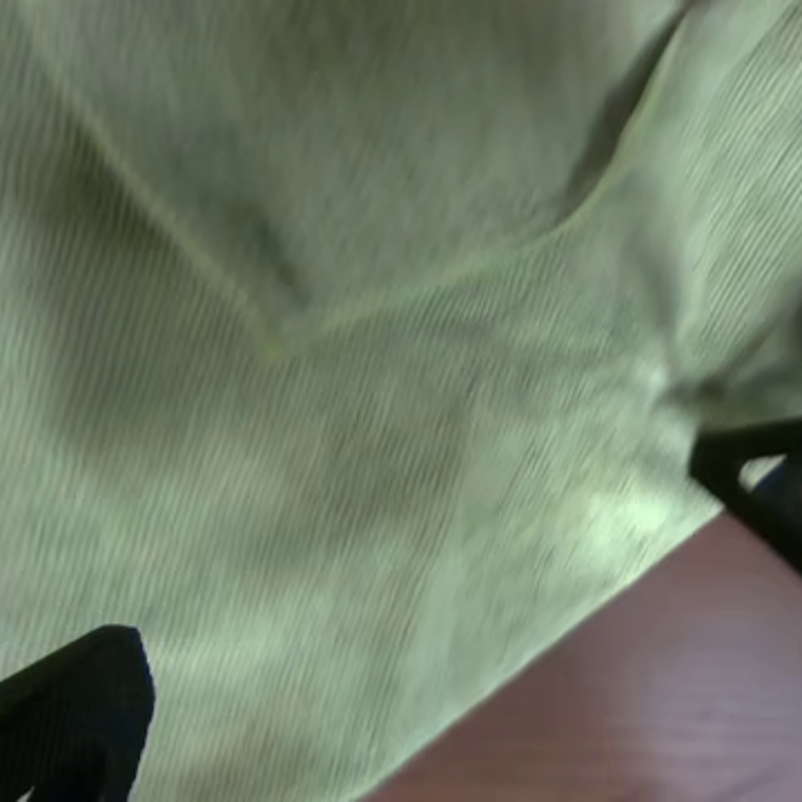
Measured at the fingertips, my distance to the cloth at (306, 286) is 107 mm.
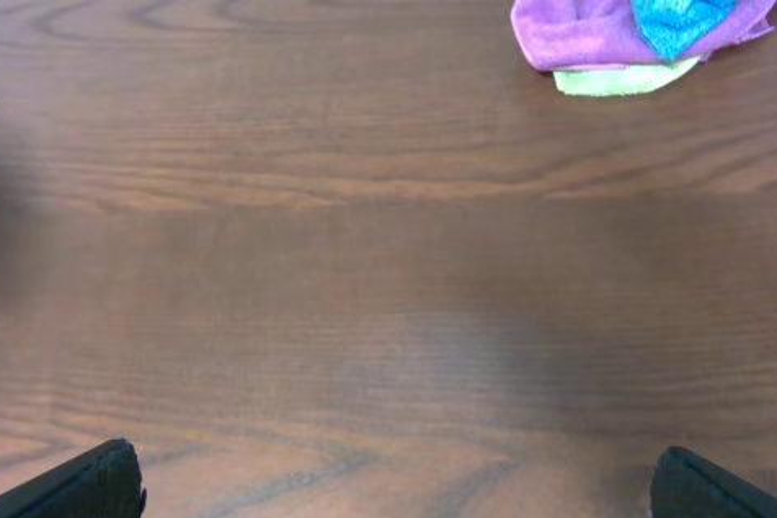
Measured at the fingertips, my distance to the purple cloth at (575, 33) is 394 mm.
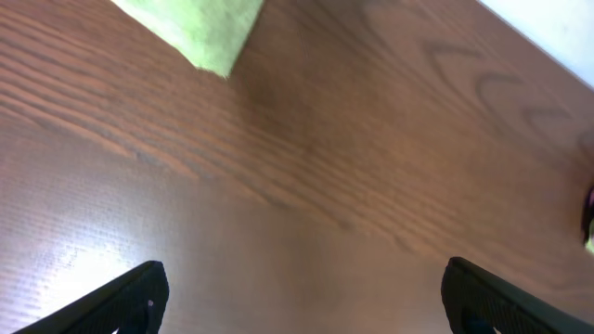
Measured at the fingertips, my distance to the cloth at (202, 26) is 276 mm.
